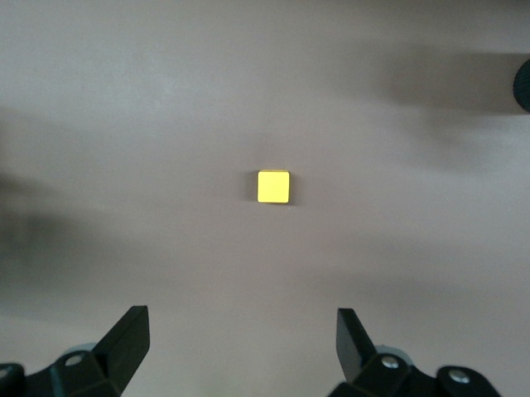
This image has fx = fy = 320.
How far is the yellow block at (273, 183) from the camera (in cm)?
50.0
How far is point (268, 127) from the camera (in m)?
0.545
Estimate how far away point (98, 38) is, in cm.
53.2
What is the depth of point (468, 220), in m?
0.556
